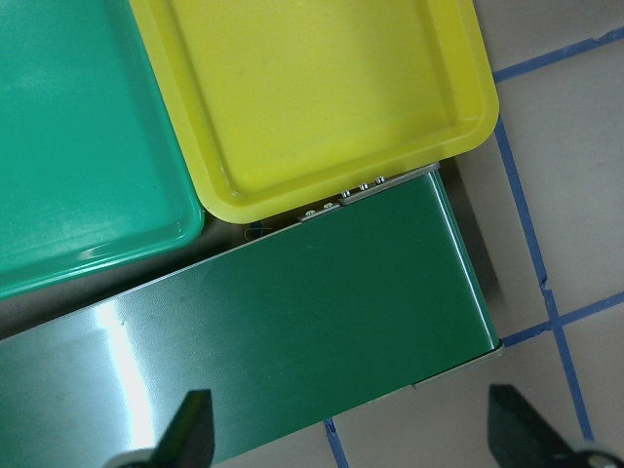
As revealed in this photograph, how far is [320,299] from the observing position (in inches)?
13.61

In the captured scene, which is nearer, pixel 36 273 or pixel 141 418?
pixel 141 418

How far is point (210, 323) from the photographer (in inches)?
13.43

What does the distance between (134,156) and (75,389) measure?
192 millimetres

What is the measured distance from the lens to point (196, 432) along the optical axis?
12.7 centimetres

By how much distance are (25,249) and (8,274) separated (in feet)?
0.082

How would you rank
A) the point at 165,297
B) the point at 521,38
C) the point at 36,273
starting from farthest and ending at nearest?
the point at 521,38, the point at 36,273, the point at 165,297

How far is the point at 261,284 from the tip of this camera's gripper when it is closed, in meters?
0.190

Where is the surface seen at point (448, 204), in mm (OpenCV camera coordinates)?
(104, -23, 350)

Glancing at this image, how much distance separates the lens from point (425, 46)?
399 mm

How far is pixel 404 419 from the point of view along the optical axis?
17.07 inches

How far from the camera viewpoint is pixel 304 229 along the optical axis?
34.1 cm

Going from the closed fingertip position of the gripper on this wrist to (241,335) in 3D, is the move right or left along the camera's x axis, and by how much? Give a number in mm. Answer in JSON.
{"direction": "left", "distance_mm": 67}

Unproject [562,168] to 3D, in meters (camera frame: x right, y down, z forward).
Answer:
(0.231, -0.061, 0.422)

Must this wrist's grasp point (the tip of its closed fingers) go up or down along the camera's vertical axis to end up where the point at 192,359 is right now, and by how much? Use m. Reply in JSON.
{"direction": "down", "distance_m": 0.037}

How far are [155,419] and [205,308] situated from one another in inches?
3.70

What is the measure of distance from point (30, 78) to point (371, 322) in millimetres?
346

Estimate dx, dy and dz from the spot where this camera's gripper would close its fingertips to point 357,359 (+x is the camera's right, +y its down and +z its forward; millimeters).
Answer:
(22, 39, 191)

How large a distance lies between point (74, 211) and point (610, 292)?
50.2 cm

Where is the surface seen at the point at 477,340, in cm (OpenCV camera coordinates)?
(12.8, 8.4, 35.6)

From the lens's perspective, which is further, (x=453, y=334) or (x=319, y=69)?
(x=319, y=69)

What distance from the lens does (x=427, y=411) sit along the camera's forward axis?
1.426 ft

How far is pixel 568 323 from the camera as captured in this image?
438 mm

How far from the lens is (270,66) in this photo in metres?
0.391

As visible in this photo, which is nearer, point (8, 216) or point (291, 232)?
point (291, 232)

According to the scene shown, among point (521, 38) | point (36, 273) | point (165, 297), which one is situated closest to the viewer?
point (165, 297)

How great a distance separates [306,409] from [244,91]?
0.879ft
